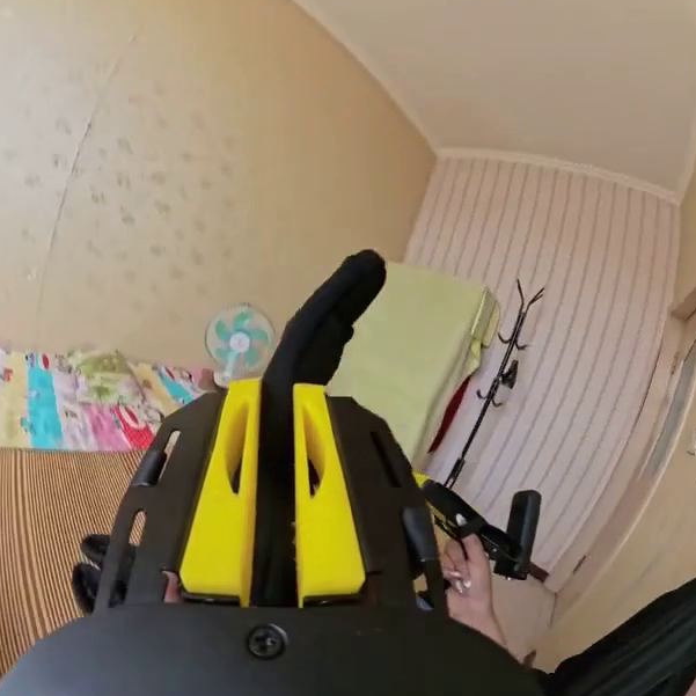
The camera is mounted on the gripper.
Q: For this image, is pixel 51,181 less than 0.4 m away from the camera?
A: no
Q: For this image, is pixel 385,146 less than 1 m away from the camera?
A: no
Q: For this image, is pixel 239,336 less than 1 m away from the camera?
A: no
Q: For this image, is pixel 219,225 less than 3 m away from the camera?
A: yes
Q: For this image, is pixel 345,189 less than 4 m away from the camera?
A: yes
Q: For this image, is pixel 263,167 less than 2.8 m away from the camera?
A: yes
